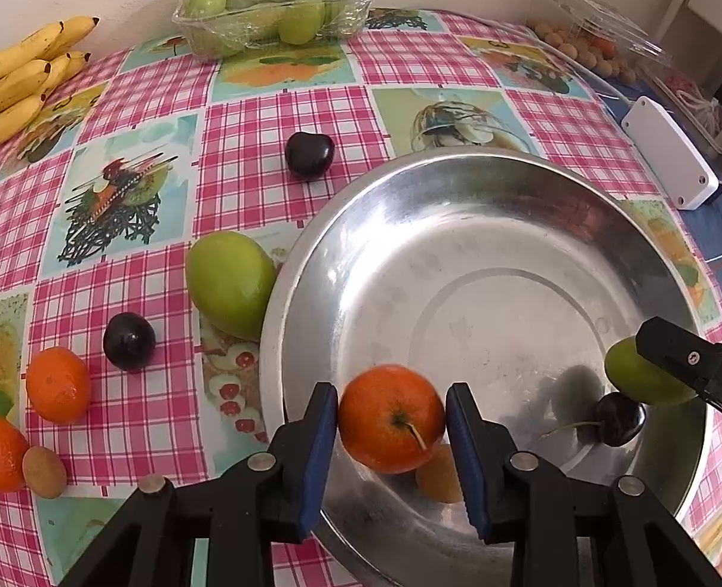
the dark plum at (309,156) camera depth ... 0.192 m
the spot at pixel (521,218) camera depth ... 0.199 m
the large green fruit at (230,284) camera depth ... 0.142 m
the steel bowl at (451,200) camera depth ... 0.193 m
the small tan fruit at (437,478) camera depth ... 0.128 m
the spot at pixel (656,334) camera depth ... 0.115 m
